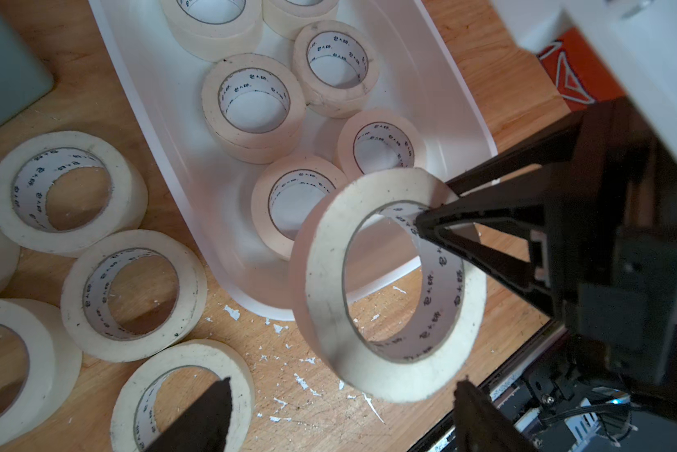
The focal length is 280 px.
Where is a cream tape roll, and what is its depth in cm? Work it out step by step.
Pixel: (92, 326)
Opposite edges: (103, 239), (161, 349)
Size in the image = √((161 − 103)² + (349 − 239)²) = 124 px
True size ≈ 9.8 cm
Distance = focal length × true size ÷ size in the image = 280 × 9.8 ÷ 124 = 22.1 cm
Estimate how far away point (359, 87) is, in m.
0.31
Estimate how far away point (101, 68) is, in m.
0.27
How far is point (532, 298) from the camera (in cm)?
12.2
